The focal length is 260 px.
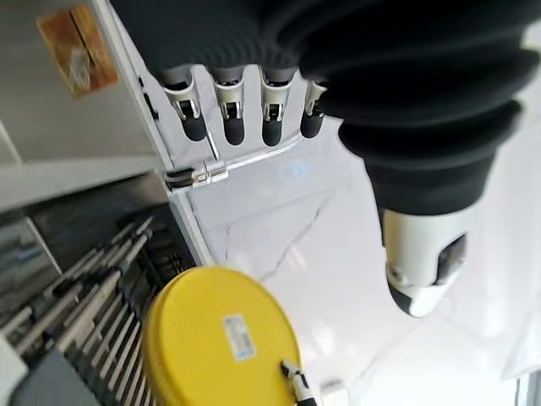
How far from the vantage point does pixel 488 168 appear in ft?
0.19

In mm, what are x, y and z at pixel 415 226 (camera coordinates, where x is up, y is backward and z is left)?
(-2, -66, -34)

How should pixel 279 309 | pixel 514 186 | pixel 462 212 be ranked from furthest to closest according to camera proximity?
pixel 514 186
pixel 279 309
pixel 462 212

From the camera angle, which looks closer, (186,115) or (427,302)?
(427,302)

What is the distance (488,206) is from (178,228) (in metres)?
0.73

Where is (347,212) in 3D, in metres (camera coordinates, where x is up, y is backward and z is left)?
(0.013, -0.617, -0.167)

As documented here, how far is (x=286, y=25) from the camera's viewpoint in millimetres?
55

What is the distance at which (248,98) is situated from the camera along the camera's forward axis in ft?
1.75

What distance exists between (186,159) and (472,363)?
96.7 cm

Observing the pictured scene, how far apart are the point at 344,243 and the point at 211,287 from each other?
413mm

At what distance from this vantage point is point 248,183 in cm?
56.4

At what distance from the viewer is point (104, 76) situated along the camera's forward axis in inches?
15.24

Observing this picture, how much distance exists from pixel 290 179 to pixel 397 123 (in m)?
0.53

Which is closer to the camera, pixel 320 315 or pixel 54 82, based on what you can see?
pixel 54 82

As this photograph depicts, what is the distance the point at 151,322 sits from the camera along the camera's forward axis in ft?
0.75

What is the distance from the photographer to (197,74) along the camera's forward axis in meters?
0.51

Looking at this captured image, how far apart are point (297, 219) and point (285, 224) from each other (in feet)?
0.10

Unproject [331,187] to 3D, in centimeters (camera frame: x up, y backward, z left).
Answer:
(7.1, -59.9, -12.5)

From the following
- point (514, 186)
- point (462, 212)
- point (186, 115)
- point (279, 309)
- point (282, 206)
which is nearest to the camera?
point (462, 212)

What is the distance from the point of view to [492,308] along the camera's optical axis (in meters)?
0.75

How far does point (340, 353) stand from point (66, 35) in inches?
32.42

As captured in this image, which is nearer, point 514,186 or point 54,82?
point 54,82

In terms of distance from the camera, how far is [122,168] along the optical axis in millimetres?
260
